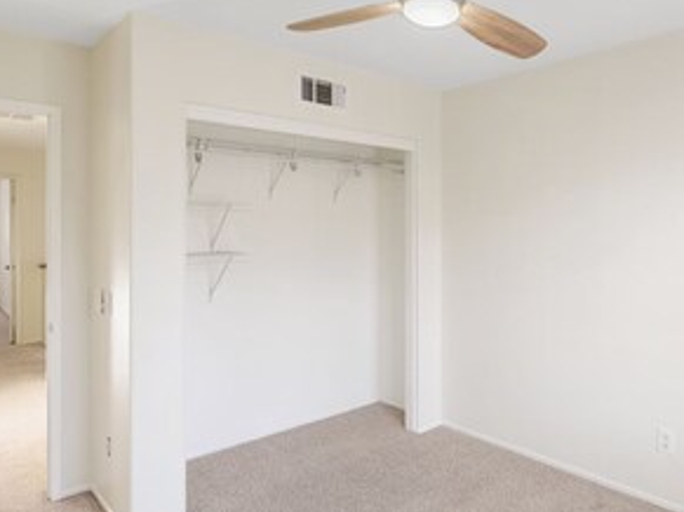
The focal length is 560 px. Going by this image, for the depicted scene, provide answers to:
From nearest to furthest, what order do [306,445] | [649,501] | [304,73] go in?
1. [649,501]
2. [304,73]
3. [306,445]

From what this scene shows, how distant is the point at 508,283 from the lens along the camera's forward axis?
3.49 meters

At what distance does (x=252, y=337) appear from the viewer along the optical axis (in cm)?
408

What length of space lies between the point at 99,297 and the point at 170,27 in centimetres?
142

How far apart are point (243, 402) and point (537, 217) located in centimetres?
232

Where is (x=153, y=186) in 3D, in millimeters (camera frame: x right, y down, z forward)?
(-818, -341, 2844)

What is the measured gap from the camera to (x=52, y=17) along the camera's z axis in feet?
9.55

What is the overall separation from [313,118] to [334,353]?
1.91 meters

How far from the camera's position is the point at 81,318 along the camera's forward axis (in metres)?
3.40

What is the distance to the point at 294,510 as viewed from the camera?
3049mm

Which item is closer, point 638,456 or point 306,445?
point 638,456

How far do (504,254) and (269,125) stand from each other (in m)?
1.64

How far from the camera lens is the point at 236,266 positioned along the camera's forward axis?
4.01 meters

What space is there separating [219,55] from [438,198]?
1.73m

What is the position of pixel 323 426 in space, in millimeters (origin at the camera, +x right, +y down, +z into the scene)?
(-62, 1215, 4260)

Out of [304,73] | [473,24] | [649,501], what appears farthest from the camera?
[304,73]

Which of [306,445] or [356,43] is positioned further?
[306,445]

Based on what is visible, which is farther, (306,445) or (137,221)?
(306,445)

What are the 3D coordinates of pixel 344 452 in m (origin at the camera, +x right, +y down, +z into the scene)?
(0.08, 1.24, 3.75)

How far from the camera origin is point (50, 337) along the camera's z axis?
3334 millimetres

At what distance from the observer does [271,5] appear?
8.39ft

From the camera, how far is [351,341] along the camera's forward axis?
4.53 meters

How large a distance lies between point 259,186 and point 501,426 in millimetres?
2312
